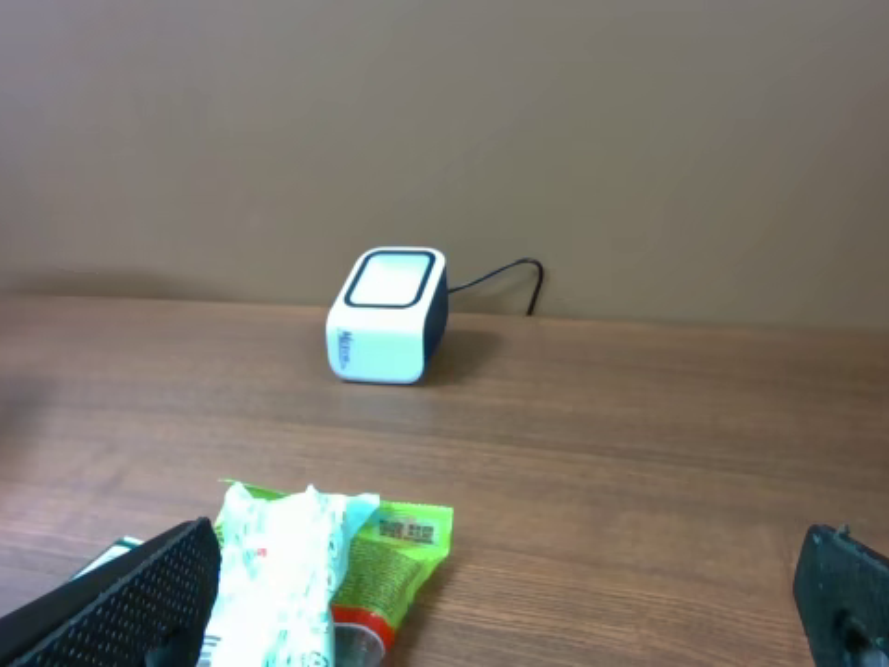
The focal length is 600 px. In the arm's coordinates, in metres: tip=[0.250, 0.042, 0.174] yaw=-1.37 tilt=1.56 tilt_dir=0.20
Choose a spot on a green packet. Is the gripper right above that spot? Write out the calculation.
Green packet: pixel (399, 547)
Going straight down, the gripper lands: below the picture
Offset right in the picture ≈ -0.066 m
Offset up in the picture ≈ 0.169 m
Picture right, in the arm's axes = (cos(yaw), sin(yaw)) = (cos(-1.37), sin(-1.37)) = (0.199, -0.980)
Picture up, in the arm's axes = (-sin(yaw), cos(yaw)) = (0.980, 0.199)
Move = offset right × picture right + offset up × picture up = -0.066 × (0.199, -0.980) + 0.169 × (0.980, 0.199) = (0.152, 0.098) m
Target = tip + move = (0.250, 0.042) + (0.152, 0.098) = (0.402, 0.140) m
Distance to move = √(0.152² + 0.098²) = 0.181 m
Lined up (within 0.02 m)? 0.181 ≥ 0.02, so no
